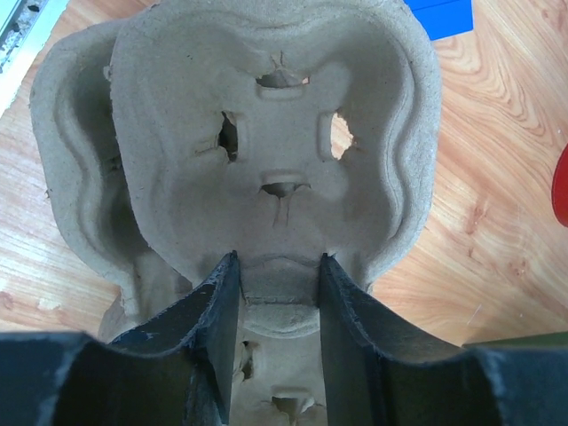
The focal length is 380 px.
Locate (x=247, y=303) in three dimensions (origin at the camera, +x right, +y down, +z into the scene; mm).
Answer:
(-14, 35, 146)

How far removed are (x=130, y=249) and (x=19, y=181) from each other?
86 mm

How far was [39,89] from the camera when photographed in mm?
132

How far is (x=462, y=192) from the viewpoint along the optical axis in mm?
317

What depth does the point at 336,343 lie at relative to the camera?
0.082 metres

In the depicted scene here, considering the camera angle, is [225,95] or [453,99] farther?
[453,99]

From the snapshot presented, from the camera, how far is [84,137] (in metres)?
0.140

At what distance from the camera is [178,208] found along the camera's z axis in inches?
5.49

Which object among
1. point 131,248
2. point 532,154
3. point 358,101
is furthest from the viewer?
point 532,154

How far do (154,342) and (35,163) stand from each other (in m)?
0.172

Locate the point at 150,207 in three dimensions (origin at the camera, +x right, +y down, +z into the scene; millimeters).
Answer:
(-46, -2, 133)

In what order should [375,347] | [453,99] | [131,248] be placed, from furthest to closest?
[453,99] → [131,248] → [375,347]

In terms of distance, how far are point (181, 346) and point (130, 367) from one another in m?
0.026

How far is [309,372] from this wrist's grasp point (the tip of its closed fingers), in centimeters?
6.0

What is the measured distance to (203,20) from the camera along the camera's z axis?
11.3 centimetres

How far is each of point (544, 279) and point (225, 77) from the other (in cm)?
40.0

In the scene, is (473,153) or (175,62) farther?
(473,153)

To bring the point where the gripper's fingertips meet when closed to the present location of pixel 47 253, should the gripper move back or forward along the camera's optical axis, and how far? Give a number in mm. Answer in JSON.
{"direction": "forward", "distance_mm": 57}

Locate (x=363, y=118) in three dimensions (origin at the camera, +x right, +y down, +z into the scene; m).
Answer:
(0.028, -0.033, 0.134)

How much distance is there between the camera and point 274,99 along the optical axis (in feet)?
0.474

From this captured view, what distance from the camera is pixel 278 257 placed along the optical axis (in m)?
0.141

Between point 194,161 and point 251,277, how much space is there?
0.047m

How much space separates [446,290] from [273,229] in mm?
247

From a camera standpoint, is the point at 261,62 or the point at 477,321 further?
the point at 477,321

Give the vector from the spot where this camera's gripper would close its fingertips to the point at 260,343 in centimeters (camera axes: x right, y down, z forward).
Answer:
(-0.9, 3.6, 1.2)

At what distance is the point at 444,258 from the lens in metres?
0.326

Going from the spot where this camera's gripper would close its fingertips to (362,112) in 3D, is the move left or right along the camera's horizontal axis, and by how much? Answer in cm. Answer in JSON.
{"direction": "right", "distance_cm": 2.8}
